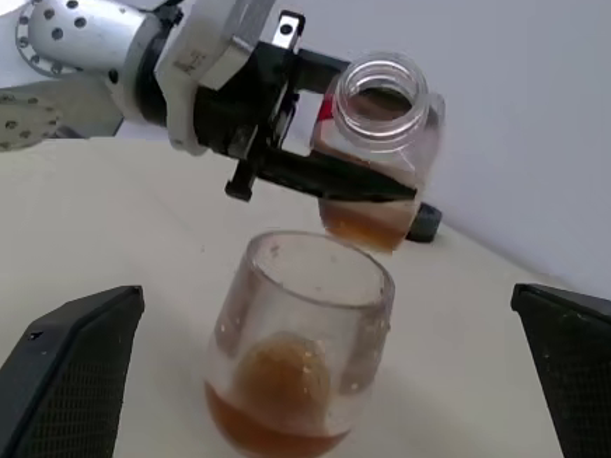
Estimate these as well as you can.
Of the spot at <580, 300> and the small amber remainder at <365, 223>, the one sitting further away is the small amber remainder at <365, 223>.
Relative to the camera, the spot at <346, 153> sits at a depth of 255 mm.
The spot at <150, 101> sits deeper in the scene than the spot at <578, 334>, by 175 mm.
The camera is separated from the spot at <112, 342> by 85 mm.
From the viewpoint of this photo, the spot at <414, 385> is 439 mm away.
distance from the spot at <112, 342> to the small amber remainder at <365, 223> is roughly 207 mm
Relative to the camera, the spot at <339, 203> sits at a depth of 275 mm.
